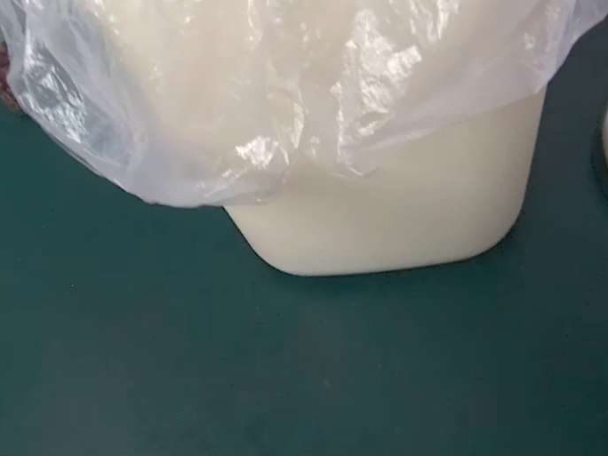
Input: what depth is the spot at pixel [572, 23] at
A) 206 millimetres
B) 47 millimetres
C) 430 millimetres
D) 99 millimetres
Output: A) 206 millimetres
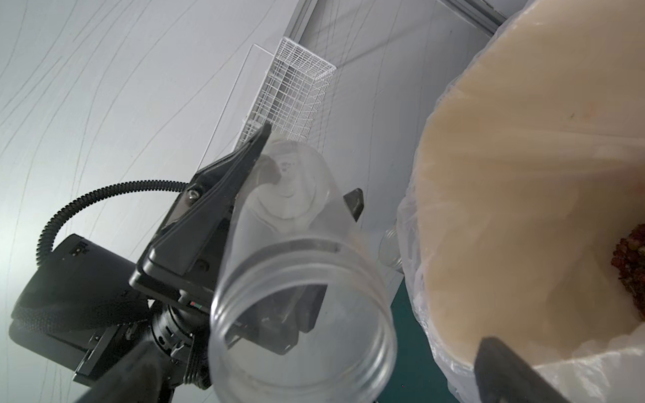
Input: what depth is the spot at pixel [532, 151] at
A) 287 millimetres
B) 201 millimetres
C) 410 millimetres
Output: A) 287 millimetres
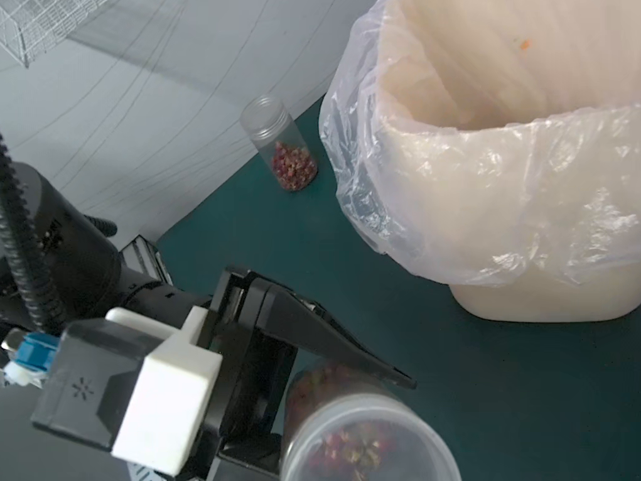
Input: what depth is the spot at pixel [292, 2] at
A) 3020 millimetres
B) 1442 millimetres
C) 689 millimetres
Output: C) 689 millimetres
